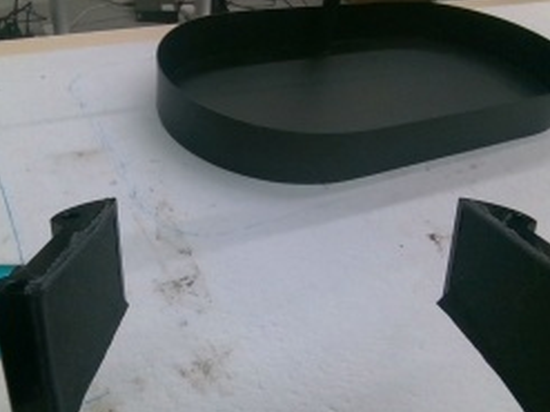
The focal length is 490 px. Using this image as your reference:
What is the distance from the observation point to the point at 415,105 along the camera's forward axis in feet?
1.09

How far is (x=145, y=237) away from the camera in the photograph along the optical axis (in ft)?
0.67

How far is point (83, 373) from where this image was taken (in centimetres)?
8.0

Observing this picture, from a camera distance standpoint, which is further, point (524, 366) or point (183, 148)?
point (183, 148)

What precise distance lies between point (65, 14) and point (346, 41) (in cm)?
147.9

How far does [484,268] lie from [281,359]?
0.09 metres

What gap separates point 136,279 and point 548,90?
0.33 meters

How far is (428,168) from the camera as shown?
0.901ft

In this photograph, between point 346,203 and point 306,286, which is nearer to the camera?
point 306,286

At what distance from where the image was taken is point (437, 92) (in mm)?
353

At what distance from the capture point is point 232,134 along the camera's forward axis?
0.765 feet

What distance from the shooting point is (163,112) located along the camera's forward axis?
262 millimetres

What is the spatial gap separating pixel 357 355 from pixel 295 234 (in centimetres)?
6.3

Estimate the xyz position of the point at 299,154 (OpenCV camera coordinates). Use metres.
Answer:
(0.011, -0.024, 0.235)

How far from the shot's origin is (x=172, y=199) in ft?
0.74

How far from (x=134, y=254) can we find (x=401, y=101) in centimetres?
22.0

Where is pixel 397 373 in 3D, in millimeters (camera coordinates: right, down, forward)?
(43, 59, 171)

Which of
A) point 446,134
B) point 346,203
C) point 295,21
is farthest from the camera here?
point 295,21

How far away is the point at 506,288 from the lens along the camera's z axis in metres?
0.09

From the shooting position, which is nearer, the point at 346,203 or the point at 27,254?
the point at 27,254

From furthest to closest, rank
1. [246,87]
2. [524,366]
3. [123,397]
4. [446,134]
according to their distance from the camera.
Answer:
[246,87]
[446,134]
[123,397]
[524,366]

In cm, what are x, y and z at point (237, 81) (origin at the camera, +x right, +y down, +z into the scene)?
(-2.6, -8.2, 32.2)

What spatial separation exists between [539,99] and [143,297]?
256 mm
